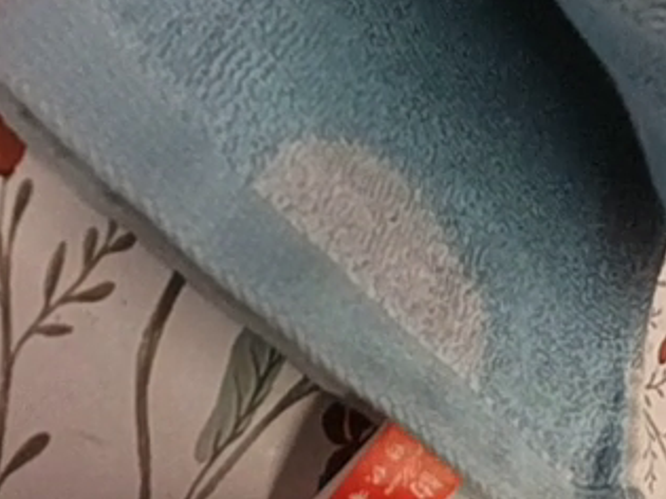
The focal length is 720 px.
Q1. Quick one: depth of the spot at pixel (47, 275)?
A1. about 0.08 meters

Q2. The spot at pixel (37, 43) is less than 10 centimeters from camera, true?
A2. yes

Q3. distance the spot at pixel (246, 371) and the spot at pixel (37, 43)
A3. about 0.05 meters

